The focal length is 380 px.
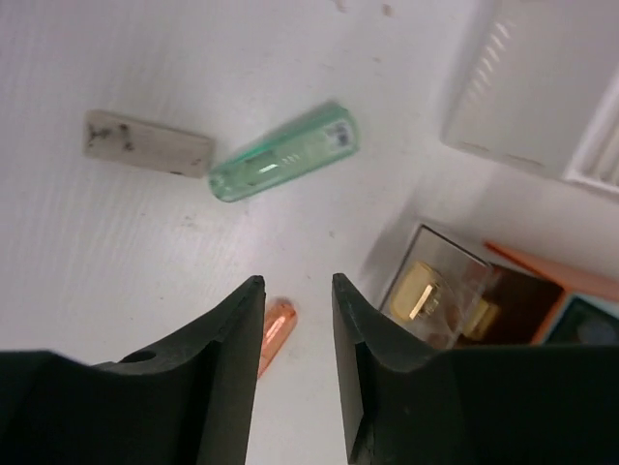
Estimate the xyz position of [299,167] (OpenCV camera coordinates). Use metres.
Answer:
(-0.006, -0.037, 0.206)

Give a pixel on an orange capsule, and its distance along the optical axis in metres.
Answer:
(273, 329), 0.246 metres

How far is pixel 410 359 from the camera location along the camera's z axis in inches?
2.72

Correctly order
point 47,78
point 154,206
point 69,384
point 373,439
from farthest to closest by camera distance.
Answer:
1. point 154,206
2. point 47,78
3. point 373,439
4. point 69,384

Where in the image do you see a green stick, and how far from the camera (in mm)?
(281, 152), 201 mm

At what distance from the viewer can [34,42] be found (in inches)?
6.27

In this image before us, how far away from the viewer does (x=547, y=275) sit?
0.781ft

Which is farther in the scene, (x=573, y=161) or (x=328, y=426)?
(x=328, y=426)

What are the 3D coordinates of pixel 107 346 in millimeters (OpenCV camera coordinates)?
(-120, 65, 223)

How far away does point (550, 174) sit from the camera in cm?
17.6

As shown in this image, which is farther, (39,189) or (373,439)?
(39,189)

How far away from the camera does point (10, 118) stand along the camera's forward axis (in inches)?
6.55

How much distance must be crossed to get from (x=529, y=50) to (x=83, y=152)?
0.229 meters

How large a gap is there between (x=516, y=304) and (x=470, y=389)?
25.5 centimetres

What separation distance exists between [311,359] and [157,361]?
0.730 ft

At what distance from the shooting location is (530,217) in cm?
30.0

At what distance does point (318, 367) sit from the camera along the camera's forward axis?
0.285 m

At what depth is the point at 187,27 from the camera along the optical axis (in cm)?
17.5

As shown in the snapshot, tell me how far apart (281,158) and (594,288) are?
217mm
